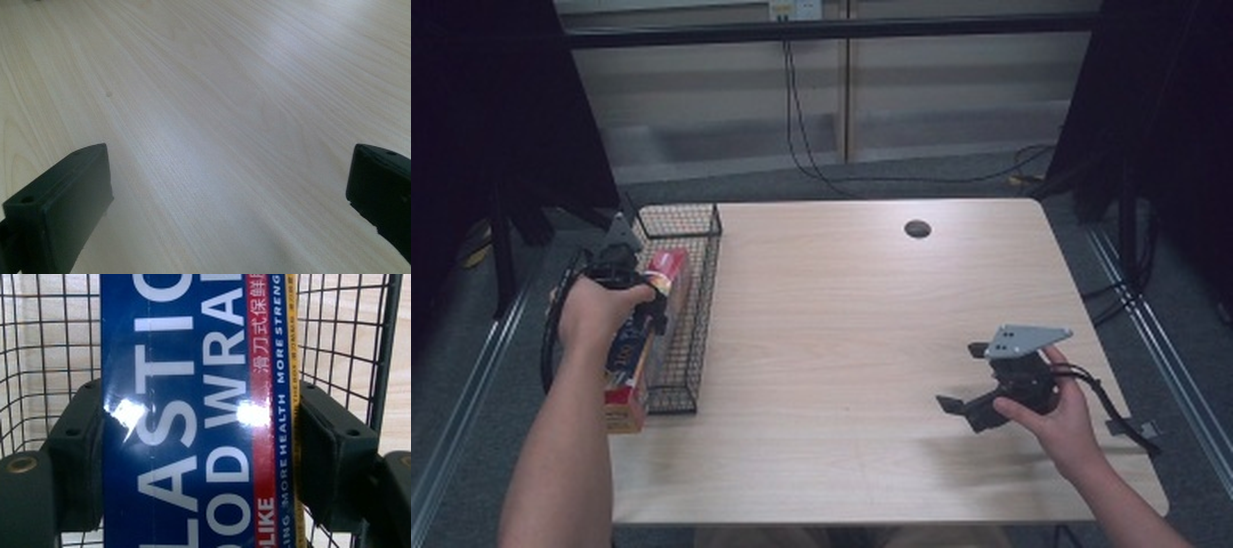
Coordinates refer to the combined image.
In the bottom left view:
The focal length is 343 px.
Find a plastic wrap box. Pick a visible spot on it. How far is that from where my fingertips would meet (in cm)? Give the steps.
Where the fingertips would meet: at (191, 404), depth ≈ 11.4 cm
Plastic wrap box: at (199, 350), depth ≈ 7.9 cm
Forward = object depth − fingertip depth = 7.9 − 11.4 = -3.5 cm
Right of the fingertips ≈ -0.1 cm
Down from the fingertips ≈ -1.5 cm
Distance = √(forward² + right² + down²) = √((-3.5)² + (-0.1)² + (-1.5)²) = 3.8 cm
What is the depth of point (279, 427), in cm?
7.9
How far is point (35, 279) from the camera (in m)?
0.17
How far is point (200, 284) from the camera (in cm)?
7.9
